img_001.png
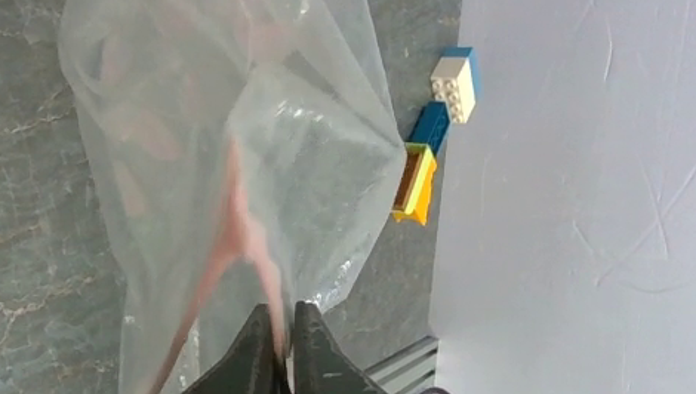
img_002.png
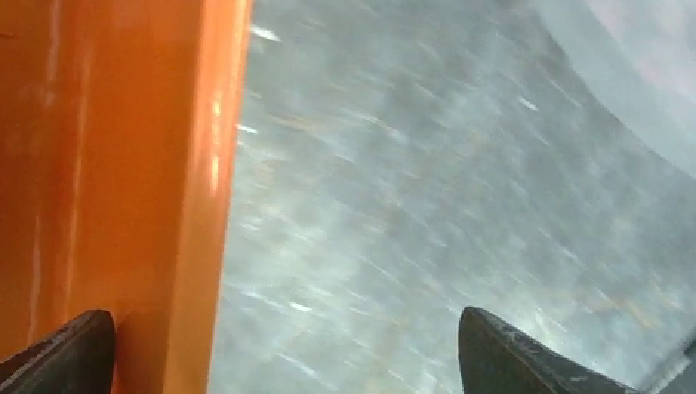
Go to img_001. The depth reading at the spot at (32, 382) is 30.5 centimeters.
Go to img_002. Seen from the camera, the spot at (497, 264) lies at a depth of 36.9 centimeters.
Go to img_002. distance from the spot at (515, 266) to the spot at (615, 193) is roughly 8.5 centimeters
